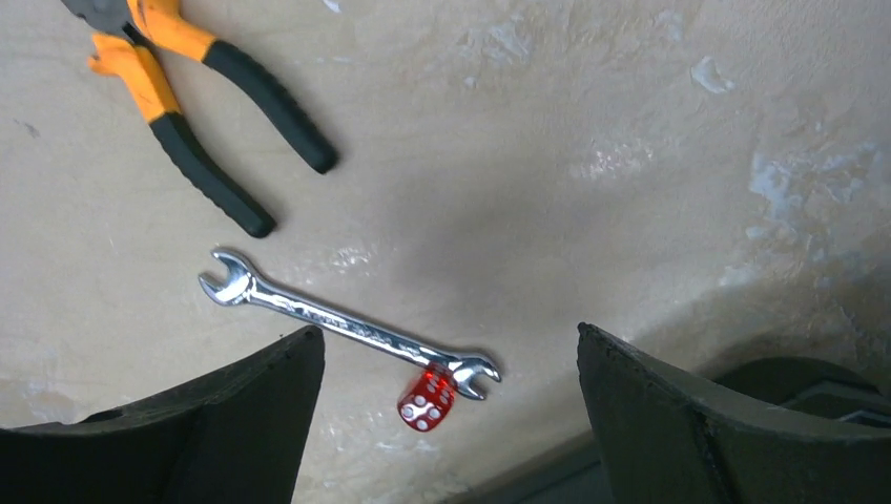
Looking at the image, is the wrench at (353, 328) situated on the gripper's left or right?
Left
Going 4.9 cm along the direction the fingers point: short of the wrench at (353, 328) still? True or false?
False
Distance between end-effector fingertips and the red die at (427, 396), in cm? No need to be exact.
5 cm
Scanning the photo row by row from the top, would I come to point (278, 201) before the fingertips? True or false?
True
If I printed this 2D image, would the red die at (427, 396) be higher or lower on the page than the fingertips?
Lower
